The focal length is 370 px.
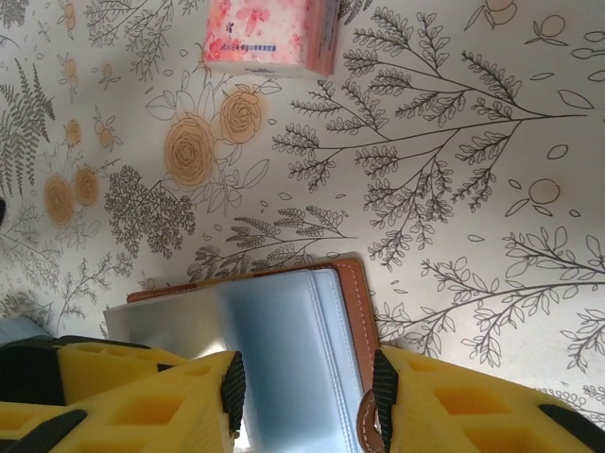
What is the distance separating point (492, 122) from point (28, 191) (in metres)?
0.34

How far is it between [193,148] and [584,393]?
8.13 inches

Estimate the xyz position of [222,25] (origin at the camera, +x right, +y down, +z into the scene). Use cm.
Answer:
(-3.5, -8.5, 15.4)

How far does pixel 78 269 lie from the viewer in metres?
0.28

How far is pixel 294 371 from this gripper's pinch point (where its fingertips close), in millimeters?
89

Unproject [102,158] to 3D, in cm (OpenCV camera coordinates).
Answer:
(-13.8, -4.6, 24.9)

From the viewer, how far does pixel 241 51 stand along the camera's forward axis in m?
0.15

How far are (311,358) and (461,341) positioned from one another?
0.220 ft

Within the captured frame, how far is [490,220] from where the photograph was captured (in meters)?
0.14

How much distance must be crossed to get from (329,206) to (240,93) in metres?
0.07

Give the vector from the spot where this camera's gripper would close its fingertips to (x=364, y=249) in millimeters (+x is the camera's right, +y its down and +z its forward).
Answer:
(25, -25, 70)

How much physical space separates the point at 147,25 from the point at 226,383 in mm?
217

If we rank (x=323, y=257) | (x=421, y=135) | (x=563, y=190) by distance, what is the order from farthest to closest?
1. (x=323, y=257)
2. (x=421, y=135)
3. (x=563, y=190)

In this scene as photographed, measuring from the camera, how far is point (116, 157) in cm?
24.2

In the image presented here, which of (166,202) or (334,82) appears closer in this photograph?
(334,82)

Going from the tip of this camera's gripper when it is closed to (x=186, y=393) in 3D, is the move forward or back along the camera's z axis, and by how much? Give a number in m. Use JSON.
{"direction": "back", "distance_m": 0.024}

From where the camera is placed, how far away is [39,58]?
27.4 cm

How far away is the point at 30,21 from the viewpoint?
0.27m

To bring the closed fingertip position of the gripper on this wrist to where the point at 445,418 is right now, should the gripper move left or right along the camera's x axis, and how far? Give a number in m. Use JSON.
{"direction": "right", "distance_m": 0.021}

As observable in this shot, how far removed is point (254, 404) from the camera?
0.18 meters

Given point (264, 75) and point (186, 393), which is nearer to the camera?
point (186, 393)

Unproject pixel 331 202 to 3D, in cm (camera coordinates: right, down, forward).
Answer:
(1.2, -1.1, 16.9)

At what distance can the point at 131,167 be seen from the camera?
0.23 m

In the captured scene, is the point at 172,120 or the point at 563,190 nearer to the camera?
the point at 563,190

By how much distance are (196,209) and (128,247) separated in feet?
0.23

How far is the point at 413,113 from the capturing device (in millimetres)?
147

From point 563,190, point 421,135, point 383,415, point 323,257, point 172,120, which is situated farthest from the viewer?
point 172,120
